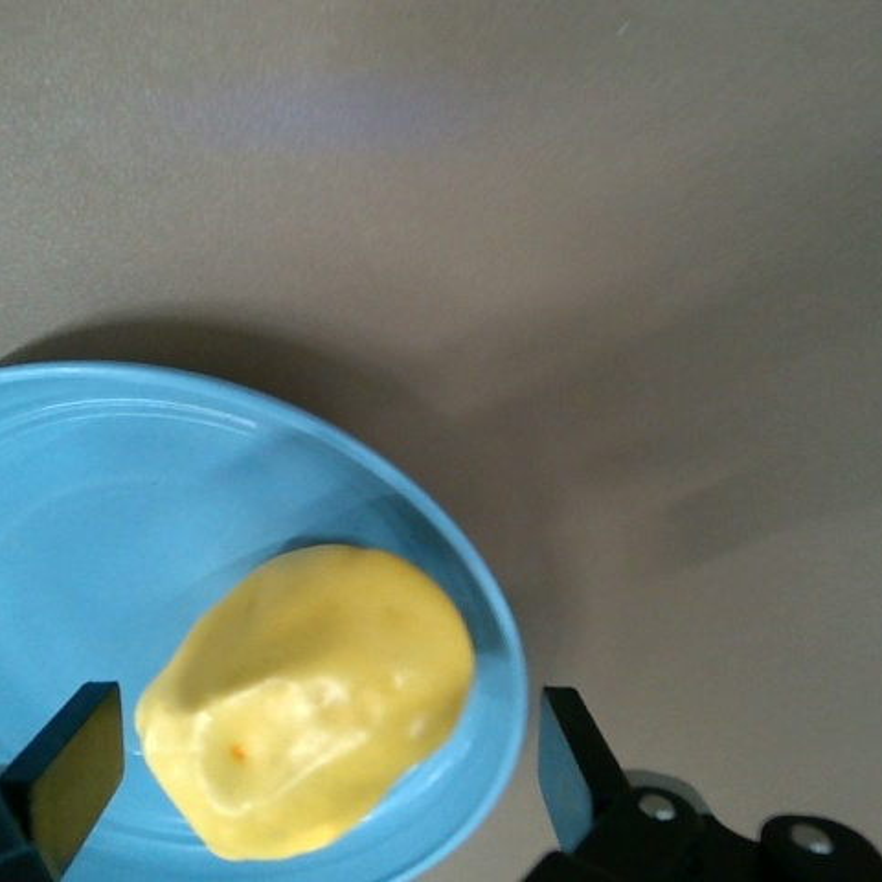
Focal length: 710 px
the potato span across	8.4 centimetres
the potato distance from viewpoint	15.8 centimetres
